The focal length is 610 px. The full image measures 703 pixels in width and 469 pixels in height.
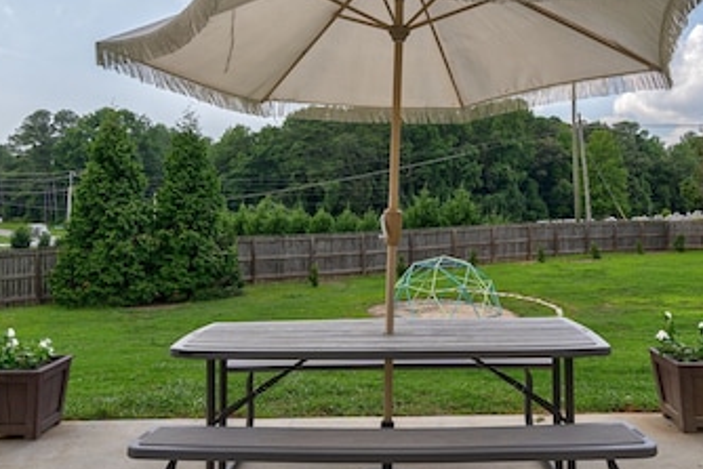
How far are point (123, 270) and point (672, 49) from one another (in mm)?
11245

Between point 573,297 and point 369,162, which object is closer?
point 573,297

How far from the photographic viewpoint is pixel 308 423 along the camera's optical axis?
12.1ft

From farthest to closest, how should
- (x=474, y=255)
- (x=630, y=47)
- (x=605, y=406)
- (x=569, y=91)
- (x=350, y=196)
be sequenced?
(x=350, y=196)
(x=474, y=255)
(x=605, y=406)
(x=569, y=91)
(x=630, y=47)

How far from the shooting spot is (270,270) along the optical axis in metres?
15.1

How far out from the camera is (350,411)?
402cm

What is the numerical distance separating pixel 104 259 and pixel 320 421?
9.45 m

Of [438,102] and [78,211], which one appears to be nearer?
[438,102]

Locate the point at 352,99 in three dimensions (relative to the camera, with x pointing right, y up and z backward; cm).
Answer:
(1, 80, -356)

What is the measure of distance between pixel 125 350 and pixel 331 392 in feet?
10.7

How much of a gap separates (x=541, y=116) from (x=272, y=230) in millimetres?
33893

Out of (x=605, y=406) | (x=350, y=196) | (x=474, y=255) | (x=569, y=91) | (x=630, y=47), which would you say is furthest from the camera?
(x=350, y=196)

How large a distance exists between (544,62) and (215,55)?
1675 millimetres

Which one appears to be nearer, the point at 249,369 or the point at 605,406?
the point at 249,369

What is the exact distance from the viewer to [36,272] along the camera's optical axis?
12331 millimetres

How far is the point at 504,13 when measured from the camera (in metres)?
2.95

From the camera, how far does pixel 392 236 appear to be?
279 centimetres

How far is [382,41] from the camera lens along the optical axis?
11.1 feet

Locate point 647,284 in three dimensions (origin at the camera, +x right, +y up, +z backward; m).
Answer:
(6.10, -1.03, -12.40)

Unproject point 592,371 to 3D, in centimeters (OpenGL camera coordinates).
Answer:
(207, -117, -521)

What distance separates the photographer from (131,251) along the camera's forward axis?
12.1m

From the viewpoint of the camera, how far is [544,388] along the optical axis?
4.85 metres

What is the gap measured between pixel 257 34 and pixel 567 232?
20384mm
